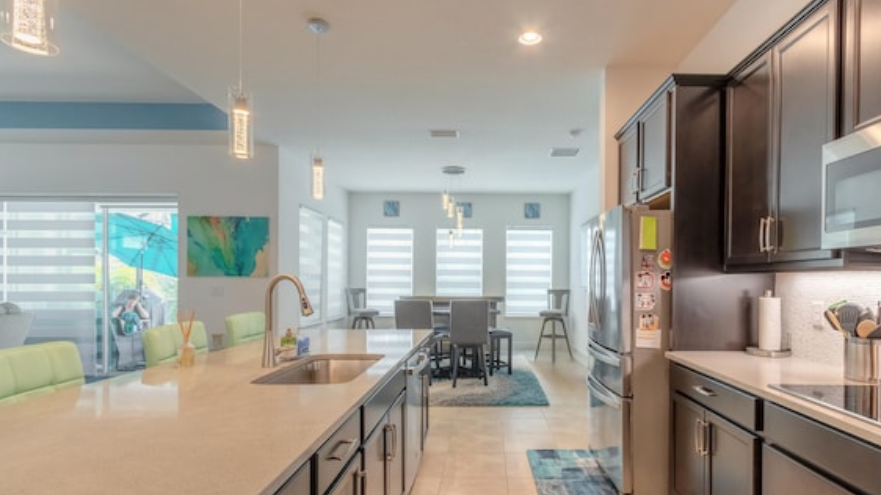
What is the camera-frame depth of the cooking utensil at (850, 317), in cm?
181.4
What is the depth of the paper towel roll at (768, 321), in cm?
230.9
